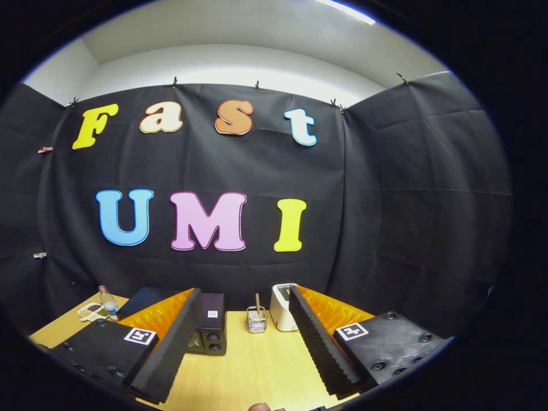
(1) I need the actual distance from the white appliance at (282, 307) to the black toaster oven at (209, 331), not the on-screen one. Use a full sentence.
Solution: The 3D distance between the white appliance at (282, 307) and the black toaster oven at (209, 331) comes to 29.4 centimetres.
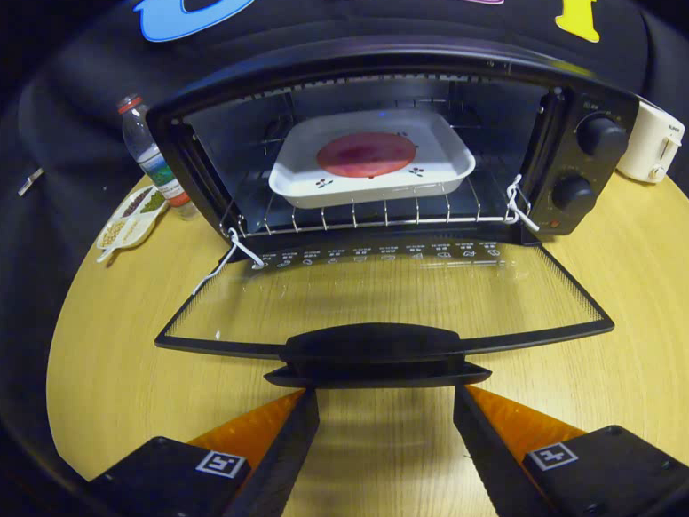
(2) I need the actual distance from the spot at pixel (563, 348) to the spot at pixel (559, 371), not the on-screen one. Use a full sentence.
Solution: The 3D distance between the spot at pixel (563, 348) and the spot at pixel (559, 371) comes to 2.2 centimetres.
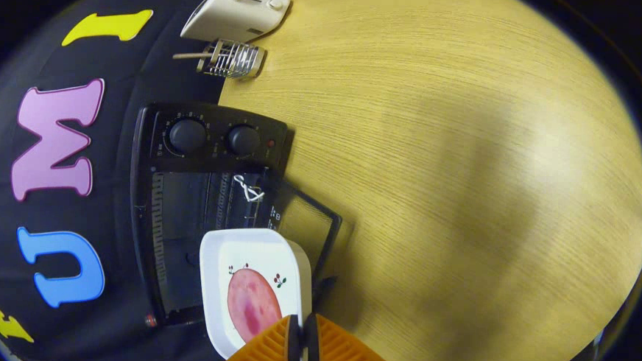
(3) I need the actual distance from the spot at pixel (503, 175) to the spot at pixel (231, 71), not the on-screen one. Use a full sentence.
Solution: The 3D distance between the spot at pixel (503, 175) and the spot at pixel (231, 71) comes to 46.2 centimetres.
